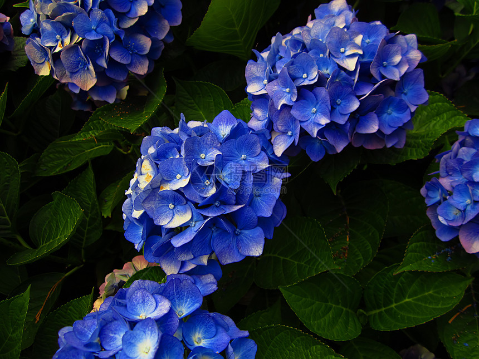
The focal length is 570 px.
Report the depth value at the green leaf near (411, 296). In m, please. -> 0.540 meters.
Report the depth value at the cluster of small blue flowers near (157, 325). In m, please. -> 0.404 meters.
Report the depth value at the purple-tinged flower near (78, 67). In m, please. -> 0.577 meters.
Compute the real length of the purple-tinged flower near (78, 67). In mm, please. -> 48 millimeters.
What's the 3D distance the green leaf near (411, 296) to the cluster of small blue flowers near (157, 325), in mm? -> 259 millimeters.
